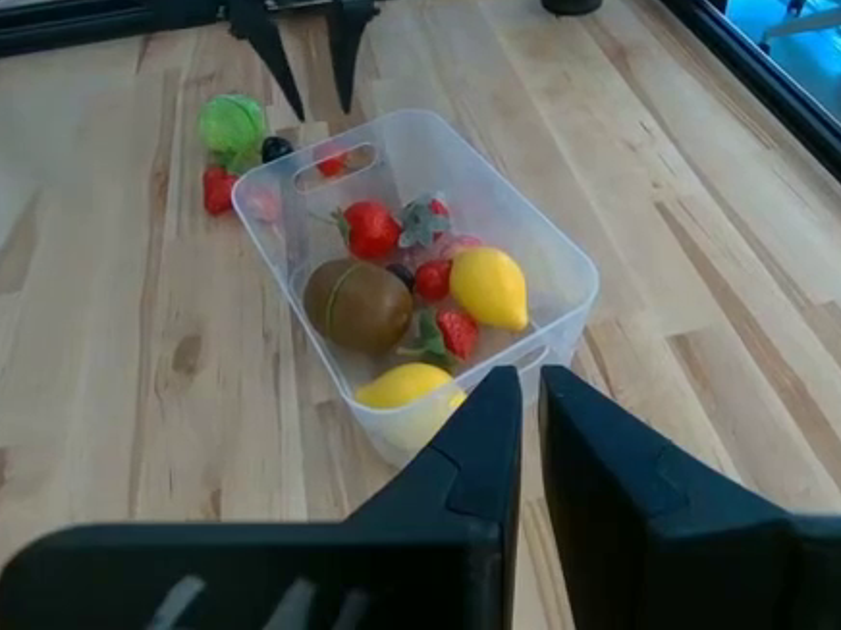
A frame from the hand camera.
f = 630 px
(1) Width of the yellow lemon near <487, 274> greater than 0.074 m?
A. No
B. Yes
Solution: A
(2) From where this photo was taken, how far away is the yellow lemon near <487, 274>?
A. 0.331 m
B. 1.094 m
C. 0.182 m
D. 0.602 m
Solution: A
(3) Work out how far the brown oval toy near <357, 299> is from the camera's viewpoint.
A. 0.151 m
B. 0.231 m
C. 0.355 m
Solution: C
